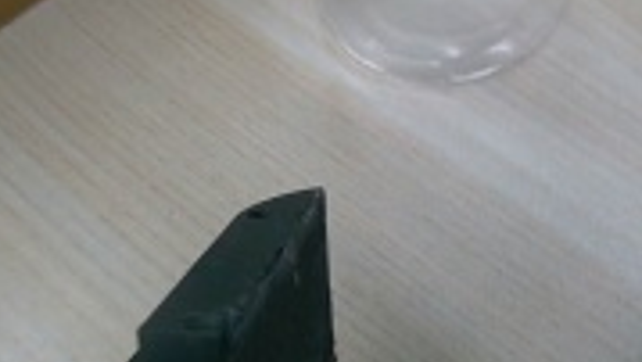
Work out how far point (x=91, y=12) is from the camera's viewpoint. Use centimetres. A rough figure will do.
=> 17 cm from the camera.
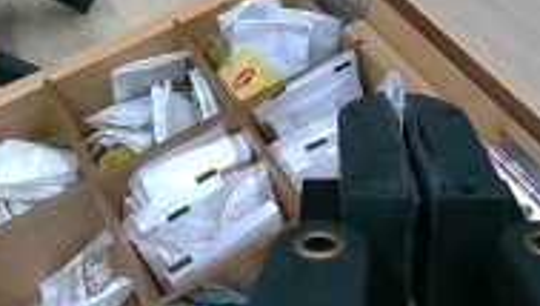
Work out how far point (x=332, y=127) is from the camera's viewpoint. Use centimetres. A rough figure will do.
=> 29 cm from the camera.
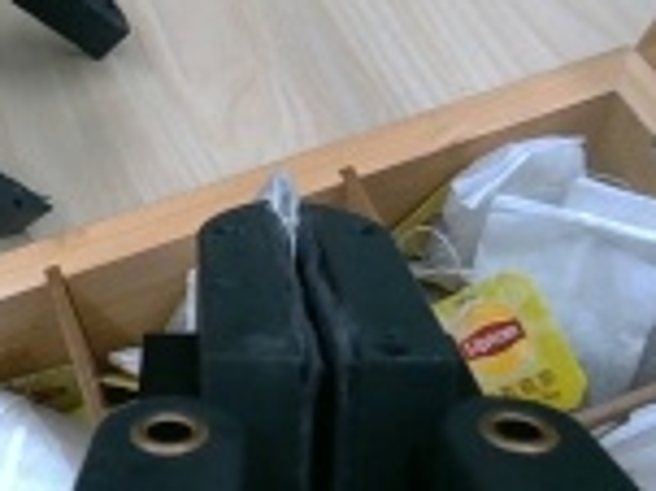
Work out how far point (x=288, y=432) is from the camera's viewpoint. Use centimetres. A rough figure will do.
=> 8 cm from the camera.
